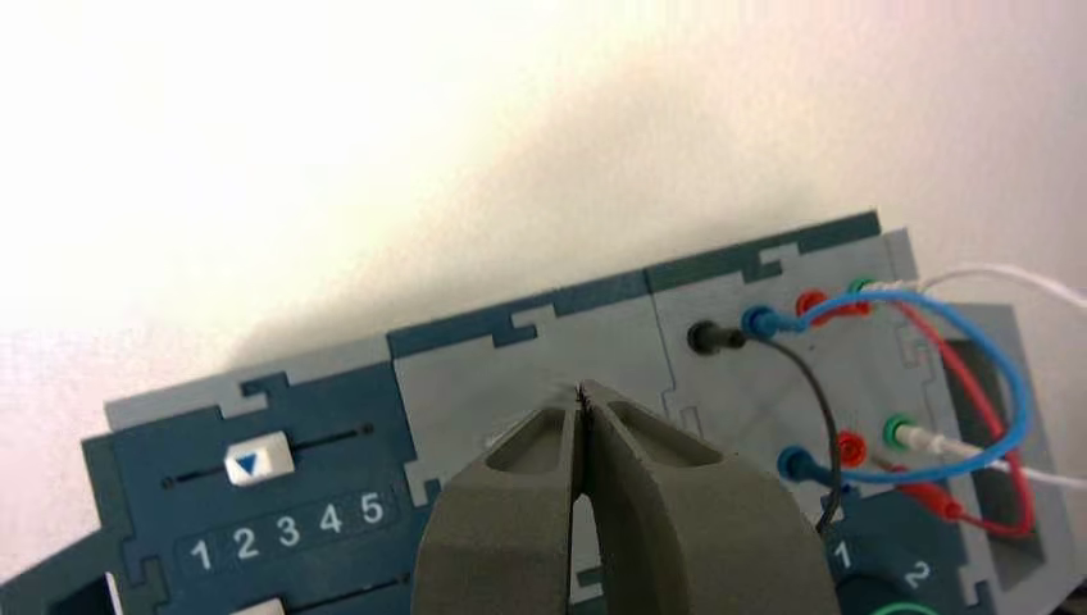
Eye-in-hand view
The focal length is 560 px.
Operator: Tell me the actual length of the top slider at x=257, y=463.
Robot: 0.9 inches
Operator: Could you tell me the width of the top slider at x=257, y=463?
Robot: 0.6 inches
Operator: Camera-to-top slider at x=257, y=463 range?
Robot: 7.5 inches
